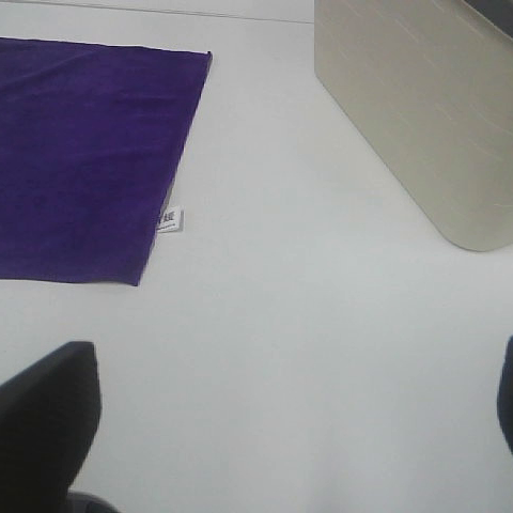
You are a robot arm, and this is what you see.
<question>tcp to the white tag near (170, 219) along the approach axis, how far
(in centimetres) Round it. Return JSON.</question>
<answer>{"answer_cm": 34}</answer>
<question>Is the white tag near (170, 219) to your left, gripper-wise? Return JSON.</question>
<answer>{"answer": true}</answer>
